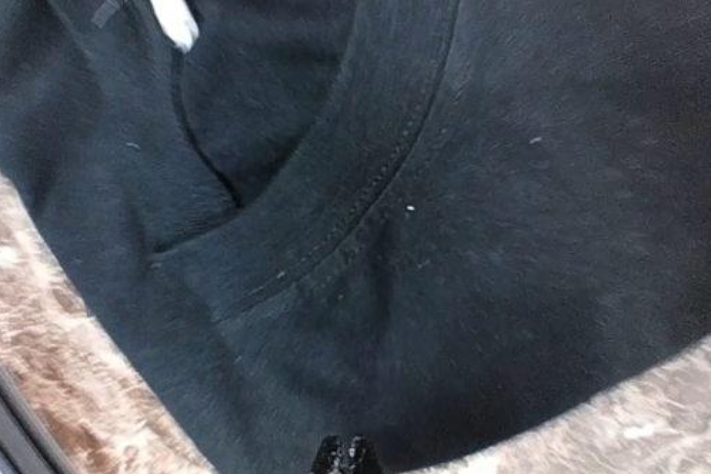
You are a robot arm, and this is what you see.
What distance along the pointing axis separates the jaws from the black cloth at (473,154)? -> 3.6 centimetres forward.
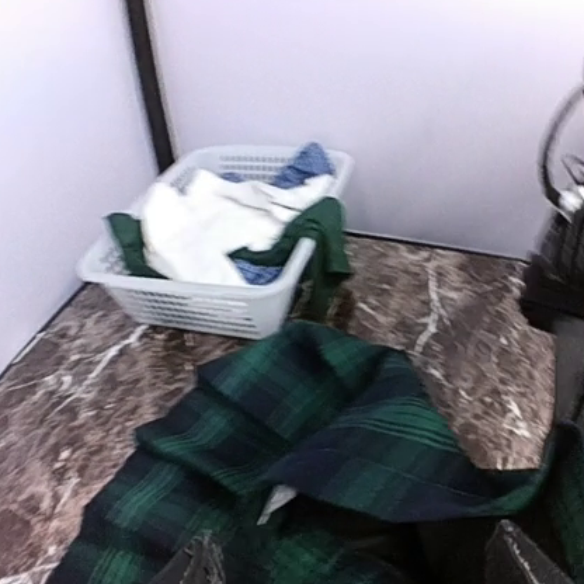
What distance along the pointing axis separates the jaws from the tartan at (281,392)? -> 28.0 centimetres forward.
